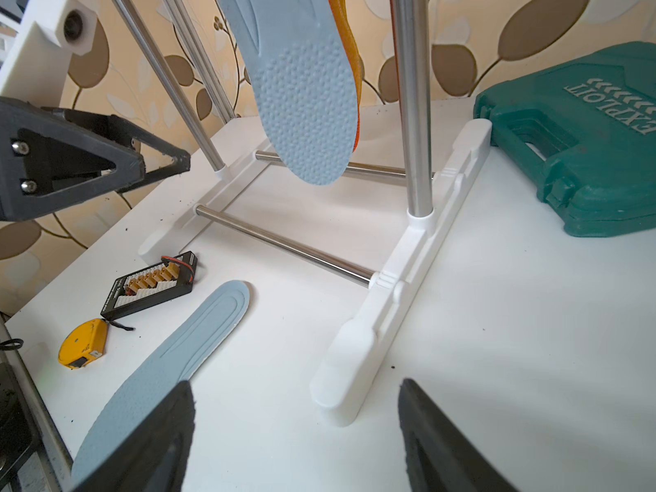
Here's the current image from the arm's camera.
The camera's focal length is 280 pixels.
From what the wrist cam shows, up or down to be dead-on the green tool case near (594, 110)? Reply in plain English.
Looks like up.
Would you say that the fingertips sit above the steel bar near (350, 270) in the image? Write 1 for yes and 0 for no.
0.
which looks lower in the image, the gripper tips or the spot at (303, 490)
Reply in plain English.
The spot at (303, 490) is lower in the image.
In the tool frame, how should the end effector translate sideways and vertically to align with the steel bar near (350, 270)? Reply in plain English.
The gripper should go 6.5 cm to the right and 8.5 cm down.
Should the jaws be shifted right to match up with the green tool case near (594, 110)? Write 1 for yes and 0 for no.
1
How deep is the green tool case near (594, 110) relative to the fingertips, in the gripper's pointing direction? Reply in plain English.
25.6 cm forward.
